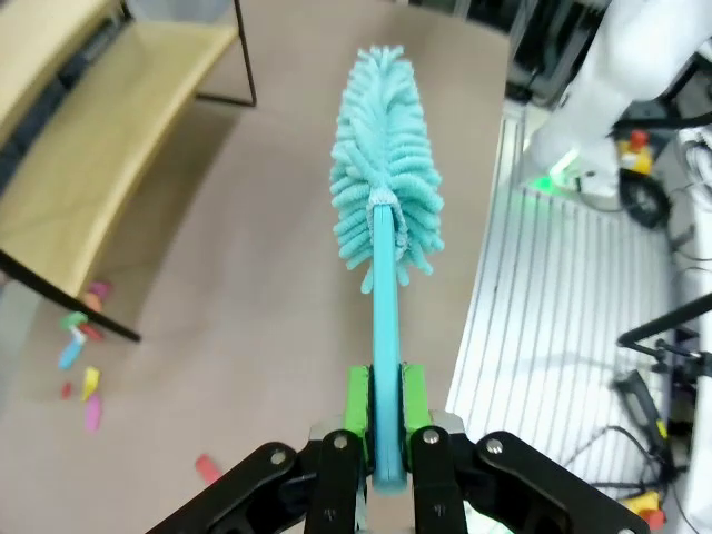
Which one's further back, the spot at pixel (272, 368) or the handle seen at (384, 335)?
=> the spot at pixel (272, 368)
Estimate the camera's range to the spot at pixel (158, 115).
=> roughly 0.396 m
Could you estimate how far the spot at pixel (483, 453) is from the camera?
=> roughly 0.094 m
